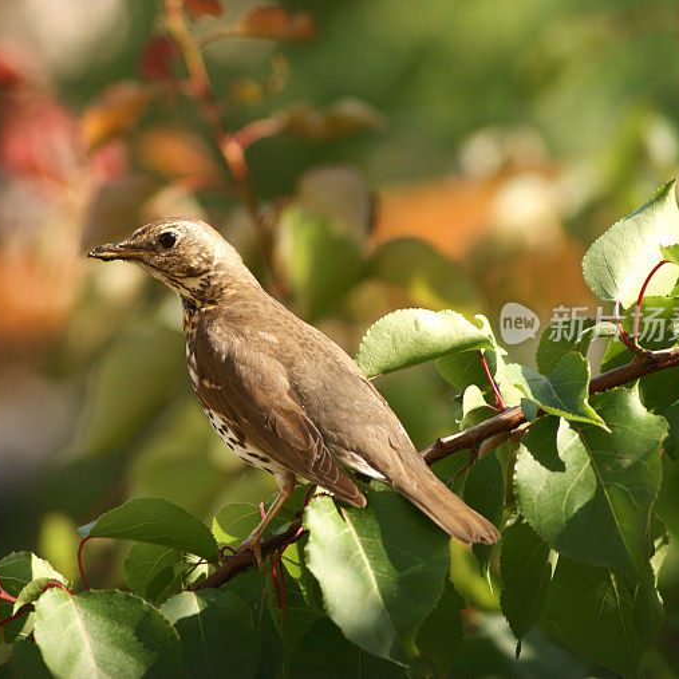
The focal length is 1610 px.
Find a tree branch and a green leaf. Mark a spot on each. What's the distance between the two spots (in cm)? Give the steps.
Tree branch: pixel (518, 419), depth ≈ 70.2 cm
Green leaf: pixel (593, 481), depth ≈ 68.0 cm
Offset in the image plane ≈ 3.7 cm
Depth offset = 70.2 - 68.0 = 2.2 cm
Total distance = sqrt(offset in the image plane^2 + depth offset^2) = sqrt(3.7^2 + 2.2^2) = 4.3 cm
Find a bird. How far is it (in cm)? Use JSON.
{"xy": [285, 382], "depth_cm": 78.4}
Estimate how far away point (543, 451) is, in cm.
69.1
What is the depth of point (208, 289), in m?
0.88
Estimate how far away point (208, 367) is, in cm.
81.8
